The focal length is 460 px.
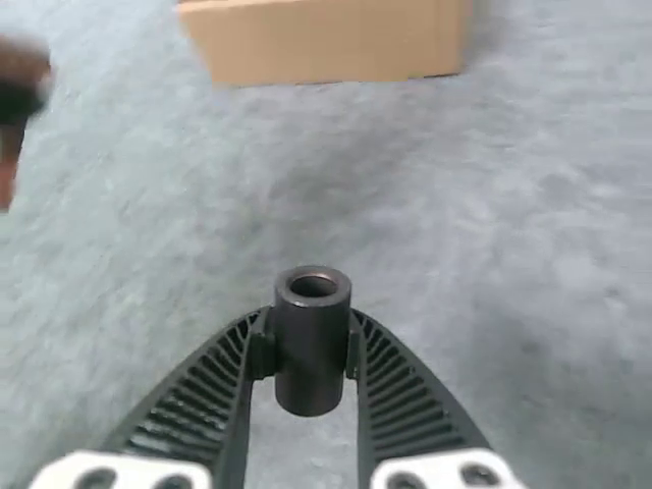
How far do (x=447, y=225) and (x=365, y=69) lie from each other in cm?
13.3

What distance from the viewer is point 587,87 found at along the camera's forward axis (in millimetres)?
285

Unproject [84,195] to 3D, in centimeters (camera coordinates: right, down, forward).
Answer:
(-17.8, -3.5, 32.7)

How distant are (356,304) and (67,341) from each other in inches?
6.67

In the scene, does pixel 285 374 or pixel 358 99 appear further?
pixel 358 99

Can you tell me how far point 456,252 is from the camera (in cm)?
24.7

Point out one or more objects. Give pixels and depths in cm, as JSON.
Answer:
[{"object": "upright dark sleeve", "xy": [312, 345], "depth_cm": 11.6}]

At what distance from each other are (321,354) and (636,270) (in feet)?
0.602

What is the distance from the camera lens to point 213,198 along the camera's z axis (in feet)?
0.986

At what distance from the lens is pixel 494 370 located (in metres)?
0.214

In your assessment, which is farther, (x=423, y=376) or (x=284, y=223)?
(x=284, y=223)

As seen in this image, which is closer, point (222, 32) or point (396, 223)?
point (396, 223)

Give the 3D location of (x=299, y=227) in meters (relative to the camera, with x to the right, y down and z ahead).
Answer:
(-0.022, -0.010, 0.276)

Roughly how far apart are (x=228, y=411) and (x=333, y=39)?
0.882ft

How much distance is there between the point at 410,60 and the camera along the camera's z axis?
1.001 feet

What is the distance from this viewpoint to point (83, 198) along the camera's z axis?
0.325 meters

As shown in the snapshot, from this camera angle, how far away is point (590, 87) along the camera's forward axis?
0.933ft

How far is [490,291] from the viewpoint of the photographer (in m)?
0.233
